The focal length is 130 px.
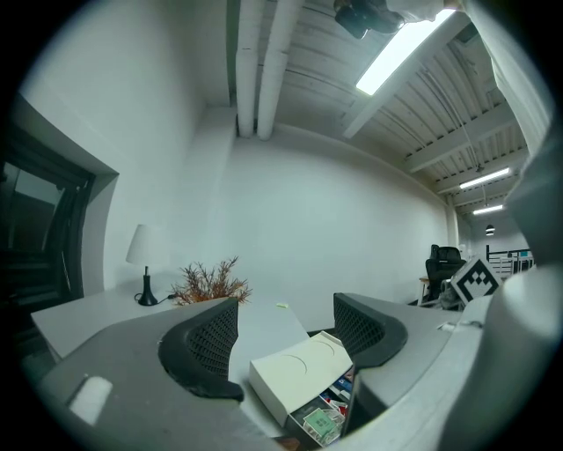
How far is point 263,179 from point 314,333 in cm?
186.1

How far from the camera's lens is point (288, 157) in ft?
4.69

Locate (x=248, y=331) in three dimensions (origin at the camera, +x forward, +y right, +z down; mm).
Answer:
(419, -130, 403)

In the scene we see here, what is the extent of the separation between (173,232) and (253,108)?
1.41 metres

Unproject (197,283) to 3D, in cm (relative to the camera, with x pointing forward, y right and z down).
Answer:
(33.6, -25.2, 17.0)

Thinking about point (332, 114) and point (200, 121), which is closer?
point (200, 121)

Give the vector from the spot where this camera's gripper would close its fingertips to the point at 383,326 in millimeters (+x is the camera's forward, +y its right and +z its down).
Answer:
(-70, 35, -11)

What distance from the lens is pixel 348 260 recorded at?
1.47 meters

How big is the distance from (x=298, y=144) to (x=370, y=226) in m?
1.40

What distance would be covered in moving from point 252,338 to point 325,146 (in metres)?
1.98

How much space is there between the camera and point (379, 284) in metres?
1.55

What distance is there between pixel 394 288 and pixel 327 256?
1.43 meters

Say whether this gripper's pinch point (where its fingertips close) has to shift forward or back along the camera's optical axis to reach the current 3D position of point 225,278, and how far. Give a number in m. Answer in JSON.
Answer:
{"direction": "forward", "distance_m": 0.279}

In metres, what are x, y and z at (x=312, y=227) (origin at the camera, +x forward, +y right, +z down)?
(1.402, 0.322, 0.019)

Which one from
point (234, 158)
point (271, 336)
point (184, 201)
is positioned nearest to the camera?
point (271, 336)

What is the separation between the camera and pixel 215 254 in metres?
1.18

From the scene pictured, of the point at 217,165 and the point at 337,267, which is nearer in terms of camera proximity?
the point at 217,165

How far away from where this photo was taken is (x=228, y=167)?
1.28m

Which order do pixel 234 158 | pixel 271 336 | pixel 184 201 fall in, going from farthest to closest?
1. pixel 234 158
2. pixel 184 201
3. pixel 271 336

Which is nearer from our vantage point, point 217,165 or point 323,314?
point 217,165

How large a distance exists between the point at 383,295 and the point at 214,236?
2357mm

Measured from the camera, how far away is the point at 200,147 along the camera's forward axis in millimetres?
1065

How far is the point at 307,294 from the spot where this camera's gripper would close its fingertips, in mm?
1425

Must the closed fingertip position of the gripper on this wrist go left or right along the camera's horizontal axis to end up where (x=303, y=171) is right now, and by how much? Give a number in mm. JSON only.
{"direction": "right", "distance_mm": 235}

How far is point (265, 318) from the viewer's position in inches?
20.99

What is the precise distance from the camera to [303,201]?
140.8 centimetres

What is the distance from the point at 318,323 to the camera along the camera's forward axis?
4.369ft
